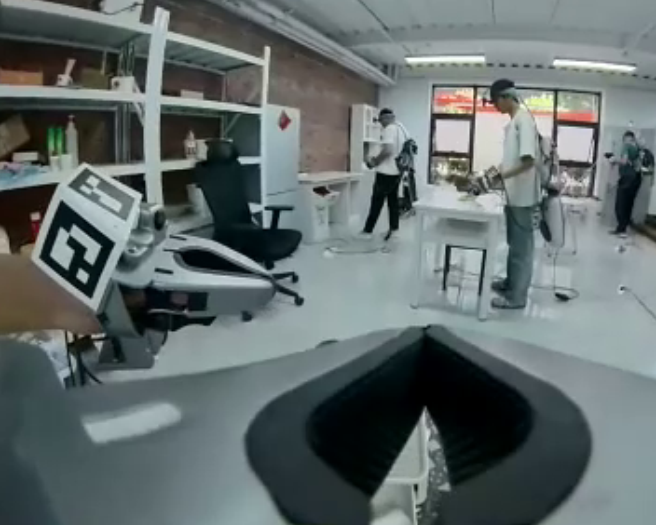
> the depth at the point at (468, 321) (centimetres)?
Roughly 185.3 cm
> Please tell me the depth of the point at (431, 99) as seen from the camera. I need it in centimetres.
Roughly 393.6 cm
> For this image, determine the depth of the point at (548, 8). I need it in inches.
Roughly 59.8 in
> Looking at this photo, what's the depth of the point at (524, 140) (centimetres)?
Roughly 131.0 cm
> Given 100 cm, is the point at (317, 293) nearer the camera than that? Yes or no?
No
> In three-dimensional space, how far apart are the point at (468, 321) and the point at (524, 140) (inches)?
Roughly 51.7 in
